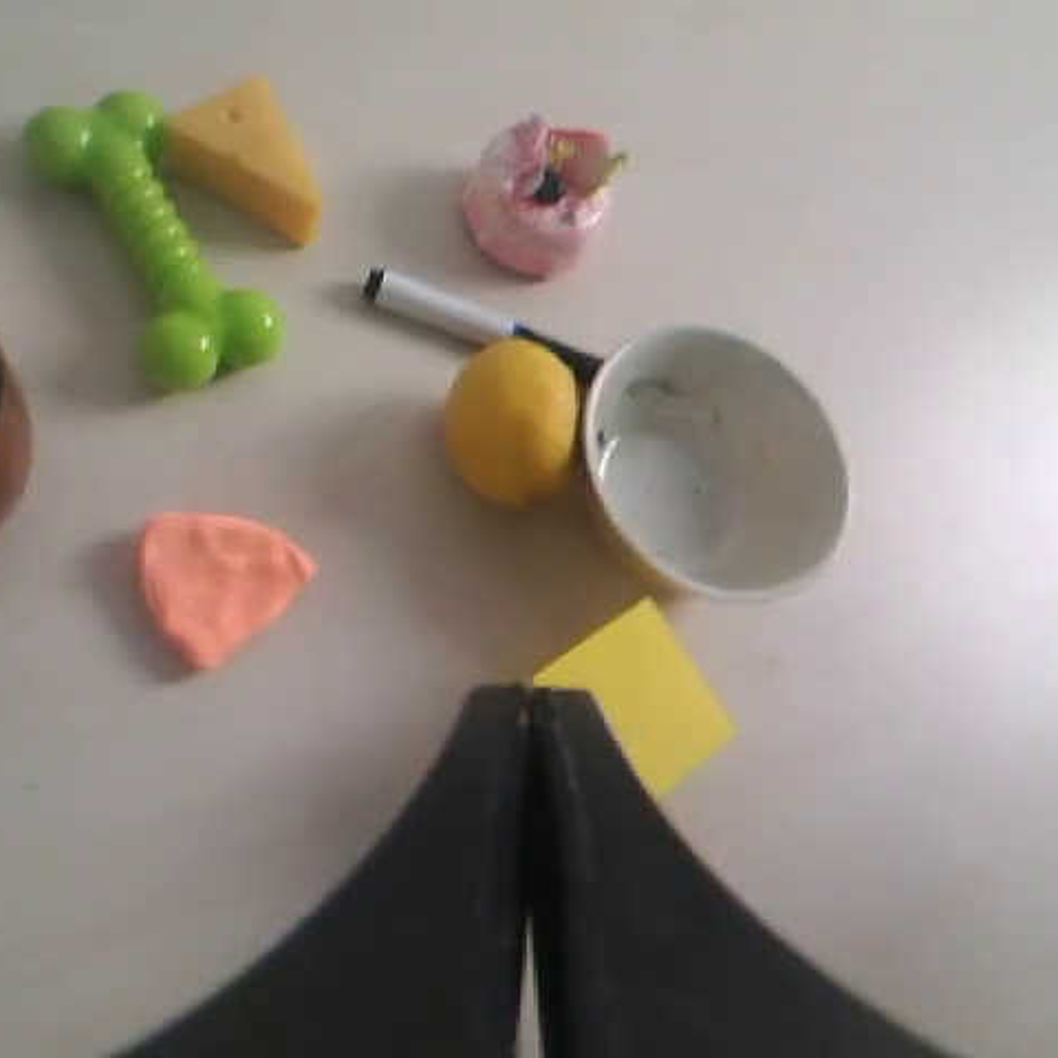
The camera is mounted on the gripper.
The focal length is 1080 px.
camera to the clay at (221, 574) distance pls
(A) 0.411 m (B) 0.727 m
A

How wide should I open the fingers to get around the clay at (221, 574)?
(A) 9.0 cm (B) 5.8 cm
B

